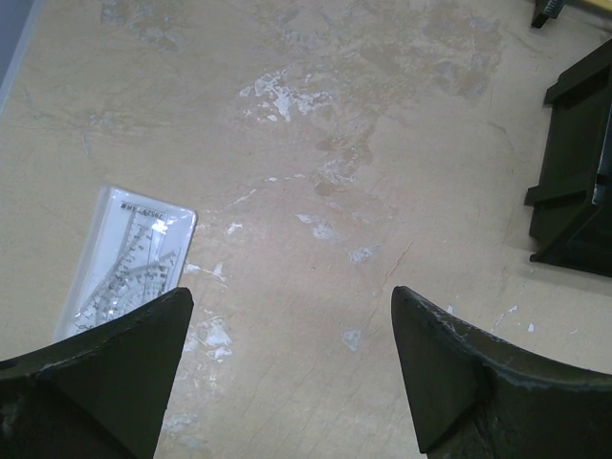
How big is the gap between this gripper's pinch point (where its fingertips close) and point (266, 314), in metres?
0.165

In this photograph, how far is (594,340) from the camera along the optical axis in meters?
0.311

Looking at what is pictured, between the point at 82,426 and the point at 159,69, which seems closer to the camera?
the point at 82,426

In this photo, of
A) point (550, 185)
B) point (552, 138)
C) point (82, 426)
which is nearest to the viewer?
point (82, 426)

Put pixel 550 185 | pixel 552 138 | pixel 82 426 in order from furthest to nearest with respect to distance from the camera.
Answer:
pixel 552 138
pixel 550 185
pixel 82 426

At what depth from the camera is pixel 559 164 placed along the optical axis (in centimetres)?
29.4

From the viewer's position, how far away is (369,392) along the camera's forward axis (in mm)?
303

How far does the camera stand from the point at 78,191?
30.7 cm

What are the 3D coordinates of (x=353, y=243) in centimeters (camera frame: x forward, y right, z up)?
(31.1, 3.5, -0.9)

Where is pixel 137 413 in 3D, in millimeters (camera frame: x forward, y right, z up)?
(99, -47, -49)

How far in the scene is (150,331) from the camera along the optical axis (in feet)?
0.352

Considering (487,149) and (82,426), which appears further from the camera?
(487,149)

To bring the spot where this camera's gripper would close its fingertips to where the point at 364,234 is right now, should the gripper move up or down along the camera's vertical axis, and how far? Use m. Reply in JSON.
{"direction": "up", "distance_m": 0.023}

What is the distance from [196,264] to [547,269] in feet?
0.970

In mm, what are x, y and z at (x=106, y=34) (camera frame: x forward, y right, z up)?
(317, -176, 171)

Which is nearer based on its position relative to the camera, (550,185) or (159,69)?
(550,185)

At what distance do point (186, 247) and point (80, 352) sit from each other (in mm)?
231

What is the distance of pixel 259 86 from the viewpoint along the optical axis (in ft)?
1.042

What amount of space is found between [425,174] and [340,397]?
198 mm

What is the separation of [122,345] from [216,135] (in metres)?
0.251

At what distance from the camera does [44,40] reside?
31.6 centimetres

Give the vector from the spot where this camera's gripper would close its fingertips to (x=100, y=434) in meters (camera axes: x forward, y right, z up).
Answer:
(-0.067, -0.038, -0.020)

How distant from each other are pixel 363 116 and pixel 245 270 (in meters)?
0.165

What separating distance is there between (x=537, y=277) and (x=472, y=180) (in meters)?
0.099

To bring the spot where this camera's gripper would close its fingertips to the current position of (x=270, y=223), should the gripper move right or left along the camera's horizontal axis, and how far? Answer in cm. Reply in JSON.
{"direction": "left", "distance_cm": 2.6}

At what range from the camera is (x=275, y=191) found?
1.023 feet

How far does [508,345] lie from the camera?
0.285ft
